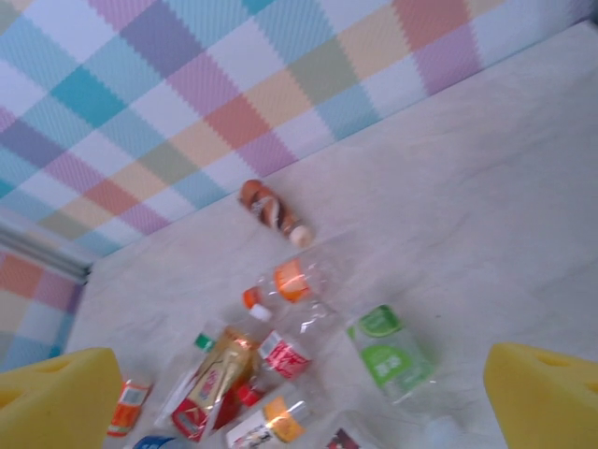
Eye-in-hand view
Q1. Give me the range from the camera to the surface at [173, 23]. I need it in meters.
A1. 0.515 m, roughly.

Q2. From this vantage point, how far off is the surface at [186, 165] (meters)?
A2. 0.723 m.

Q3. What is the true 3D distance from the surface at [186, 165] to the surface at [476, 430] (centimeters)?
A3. About 62.5 cm, straight-line.

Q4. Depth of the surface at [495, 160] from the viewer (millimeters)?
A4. The camera is 478 mm from the surface at [495, 160].

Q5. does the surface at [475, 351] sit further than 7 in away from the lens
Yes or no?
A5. yes

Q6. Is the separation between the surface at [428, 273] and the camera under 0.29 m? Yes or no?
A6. no

